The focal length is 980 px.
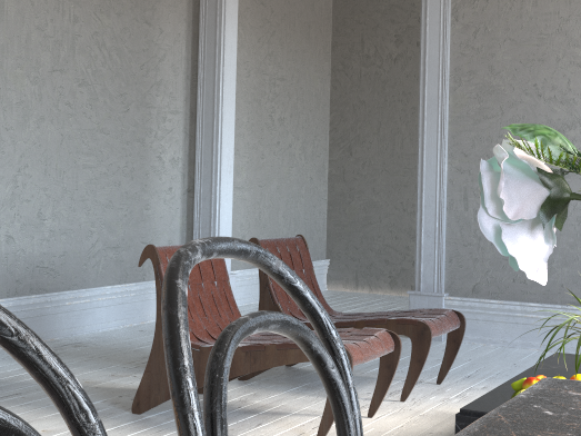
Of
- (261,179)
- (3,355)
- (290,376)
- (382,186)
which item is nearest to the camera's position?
(290,376)

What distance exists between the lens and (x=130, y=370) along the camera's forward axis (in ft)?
16.9

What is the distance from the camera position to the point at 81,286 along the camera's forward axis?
634cm

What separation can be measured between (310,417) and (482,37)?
10.1 ft

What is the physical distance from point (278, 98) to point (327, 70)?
3.31 feet

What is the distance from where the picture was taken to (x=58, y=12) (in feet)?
19.8

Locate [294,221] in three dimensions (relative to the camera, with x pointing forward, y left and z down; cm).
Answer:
(887, -4, 3)

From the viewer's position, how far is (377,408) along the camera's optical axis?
4.21 meters

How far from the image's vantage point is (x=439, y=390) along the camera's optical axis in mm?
4816

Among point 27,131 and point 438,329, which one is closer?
point 438,329

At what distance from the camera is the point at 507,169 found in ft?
2.18

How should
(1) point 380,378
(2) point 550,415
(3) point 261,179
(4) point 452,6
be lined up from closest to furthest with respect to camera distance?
1. (2) point 550,415
2. (1) point 380,378
3. (4) point 452,6
4. (3) point 261,179

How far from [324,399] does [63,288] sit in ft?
7.55

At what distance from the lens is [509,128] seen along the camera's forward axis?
0.66 m

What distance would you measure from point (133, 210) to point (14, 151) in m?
1.20

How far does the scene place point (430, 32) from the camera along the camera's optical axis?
6399 mm

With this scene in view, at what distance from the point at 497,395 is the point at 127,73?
13.5ft

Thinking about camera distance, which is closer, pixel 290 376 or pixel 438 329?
pixel 438 329

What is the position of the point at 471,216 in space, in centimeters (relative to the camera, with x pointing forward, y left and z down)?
(632, -117, -1)

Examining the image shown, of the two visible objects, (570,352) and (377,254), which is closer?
(570,352)

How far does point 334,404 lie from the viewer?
46.7 inches

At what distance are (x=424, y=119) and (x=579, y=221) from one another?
119 cm

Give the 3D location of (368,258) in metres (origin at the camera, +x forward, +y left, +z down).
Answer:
(9.23, -0.73, 0.38)
